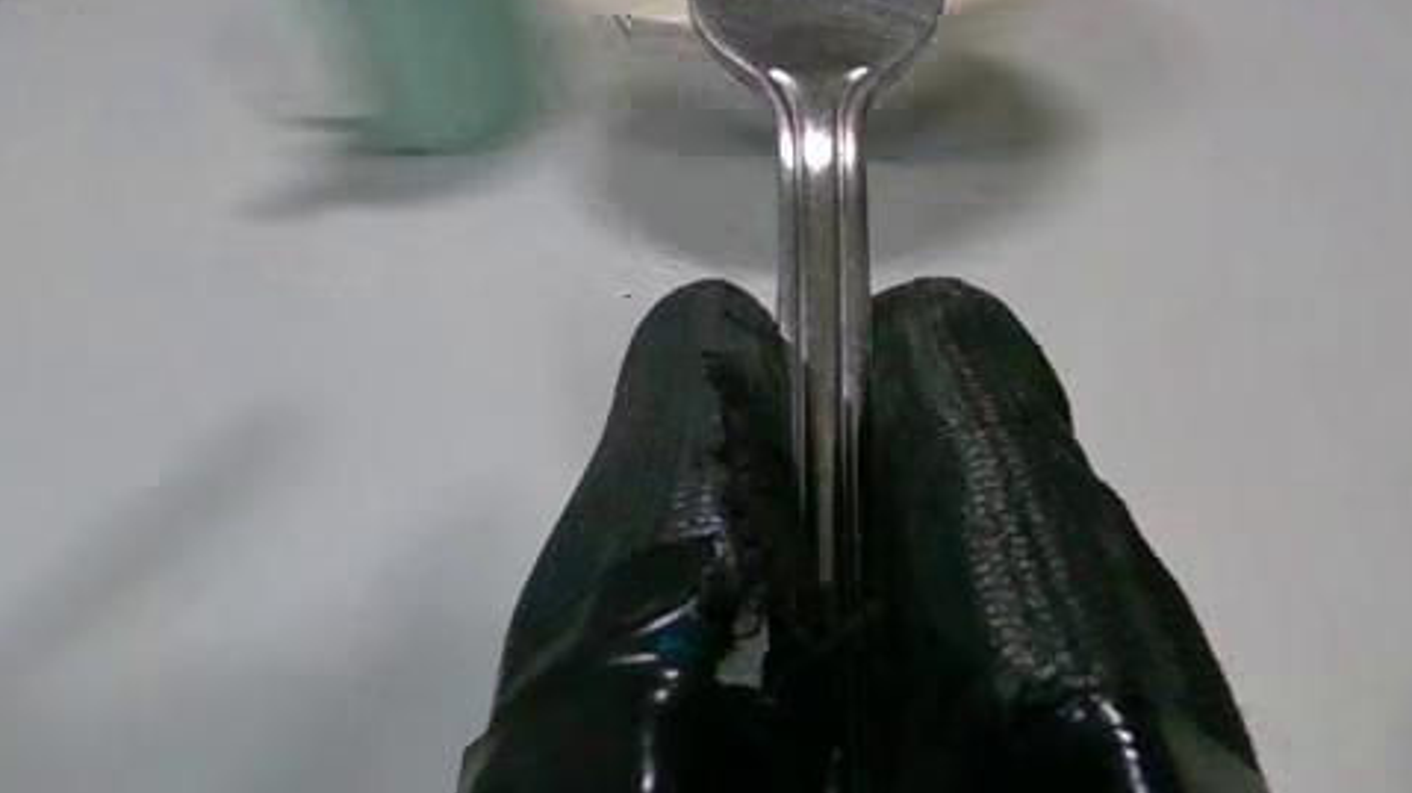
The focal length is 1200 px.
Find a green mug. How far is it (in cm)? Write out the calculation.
Pixel: (446, 60)
Endpoints: (305, 13), (532, 13)
Apparent size = 532 - 305 = 227 px
Real size: about 7.5 cm
Depth = focal length * real size / apparent size = 1200 * 7.5 / 227 = 39.6 cm
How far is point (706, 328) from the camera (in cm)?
8.6
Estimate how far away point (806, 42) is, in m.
0.114
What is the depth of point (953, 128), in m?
0.378
